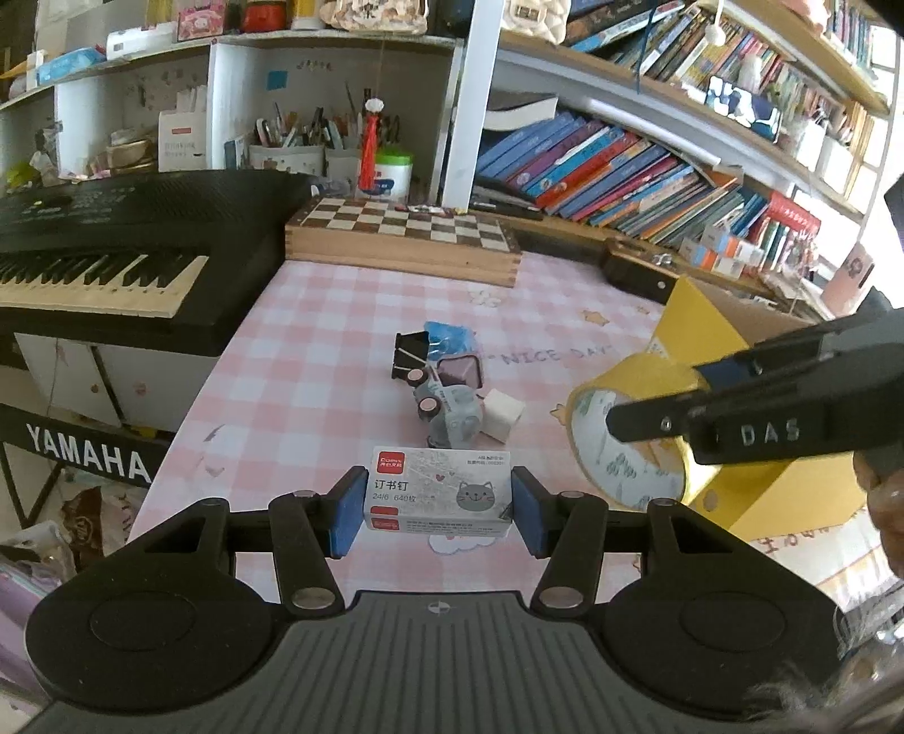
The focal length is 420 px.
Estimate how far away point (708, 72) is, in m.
0.479
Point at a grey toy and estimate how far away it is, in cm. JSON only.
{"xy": [452, 415], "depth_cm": 26.1}
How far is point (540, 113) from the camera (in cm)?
53.4
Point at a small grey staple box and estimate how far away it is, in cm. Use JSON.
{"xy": [438, 488], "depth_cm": 14.5}
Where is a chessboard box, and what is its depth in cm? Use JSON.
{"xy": [404, 237], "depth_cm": 47.1}
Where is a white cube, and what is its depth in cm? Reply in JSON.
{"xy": [500, 418], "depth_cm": 29.5}
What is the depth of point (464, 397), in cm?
27.3
